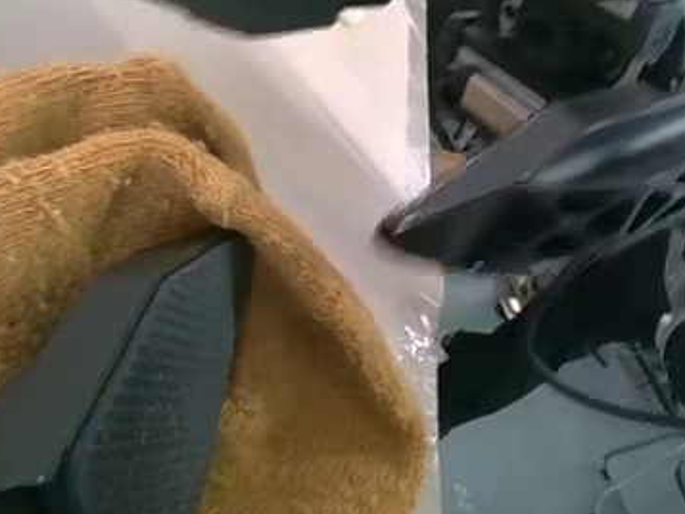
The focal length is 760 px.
> From the viewpoint of this shot, is the surface at 206,417 under 0.1 m away?
A: No B: Yes
B: Yes
> Checking: how far is the surface at 471,37 from the surface at 601,208?
A: 0.150 m B: 0.322 m C: 0.032 m D: 0.069 m
D: 0.069 m
> Between the surface at 432,348 and the surface at 515,64, what's closest to the camera?
A: the surface at 515,64 B: the surface at 432,348
A: the surface at 515,64
> What's nearer the camera in this picture, the surface at 676,173 or the surface at 206,263?
A: the surface at 676,173 B: the surface at 206,263
B: the surface at 206,263
> Please compare the surface at 601,208 and the surface at 471,37 and say which is nearer to the camera.
A: the surface at 601,208 B: the surface at 471,37
A: the surface at 601,208
> In three-dimensional space, how far apart are the surface at 206,417 and the surface at 515,64?
A: 0.060 m B: 0.183 m C: 0.319 m D: 0.105 m
D: 0.105 m
> Estimate the true distance between the surface at 432,348 and the surface at 206,263.
A: 0.178 m B: 0.055 m C: 0.082 m D: 0.121 m
A: 0.178 m
